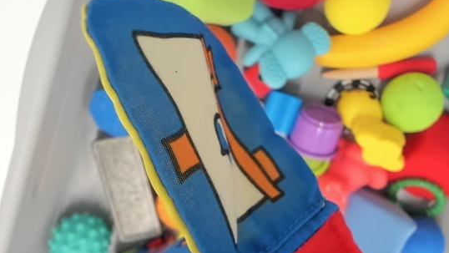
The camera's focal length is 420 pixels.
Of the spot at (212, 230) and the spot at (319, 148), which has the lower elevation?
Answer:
the spot at (319, 148)
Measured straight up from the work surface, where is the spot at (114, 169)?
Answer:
1.6 cm
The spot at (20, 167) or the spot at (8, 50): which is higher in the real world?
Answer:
the spot at (20, 167)
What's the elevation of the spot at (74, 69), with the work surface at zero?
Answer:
6.2 cm
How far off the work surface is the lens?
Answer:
45.2 cm
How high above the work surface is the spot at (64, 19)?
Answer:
9.8 cm
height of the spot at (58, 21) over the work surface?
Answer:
10.1 cm
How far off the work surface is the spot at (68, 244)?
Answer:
5.1 cm
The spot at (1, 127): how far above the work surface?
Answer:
0.0 cm
